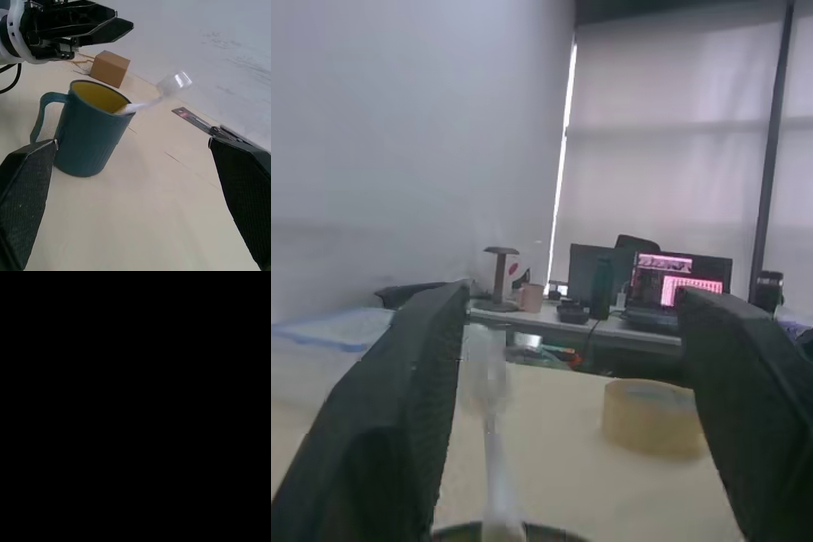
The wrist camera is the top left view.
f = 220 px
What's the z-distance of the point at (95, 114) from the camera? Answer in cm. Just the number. 22.0
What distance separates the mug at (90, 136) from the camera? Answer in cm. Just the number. 23.3
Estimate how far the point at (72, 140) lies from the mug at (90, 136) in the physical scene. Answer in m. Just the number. 0.022
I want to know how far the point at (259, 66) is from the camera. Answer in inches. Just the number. 25.1
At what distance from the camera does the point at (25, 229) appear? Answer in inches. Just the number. 2.7
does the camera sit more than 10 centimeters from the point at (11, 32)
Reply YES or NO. YES.
